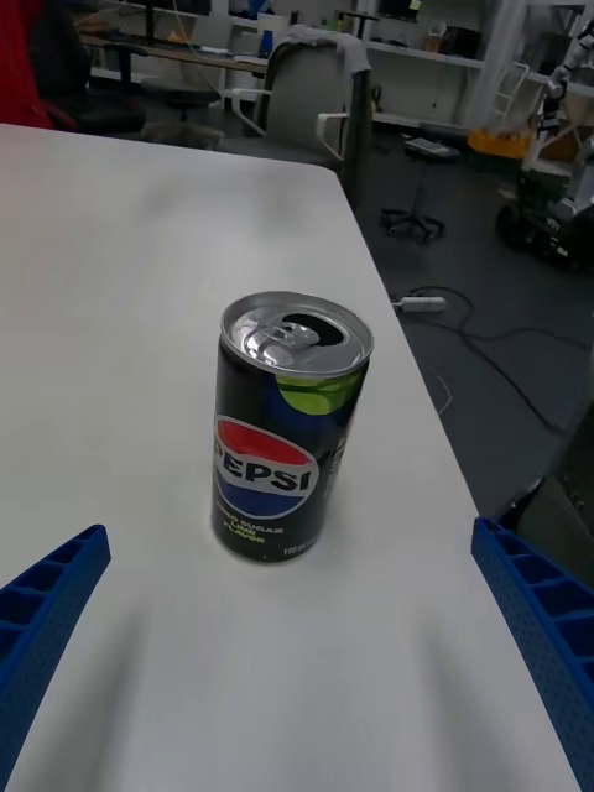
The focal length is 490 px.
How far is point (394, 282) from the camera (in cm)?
244.5
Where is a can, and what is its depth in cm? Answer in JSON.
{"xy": [287, 389], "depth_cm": 15.1}
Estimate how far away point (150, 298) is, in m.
0.370
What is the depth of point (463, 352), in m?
2.007
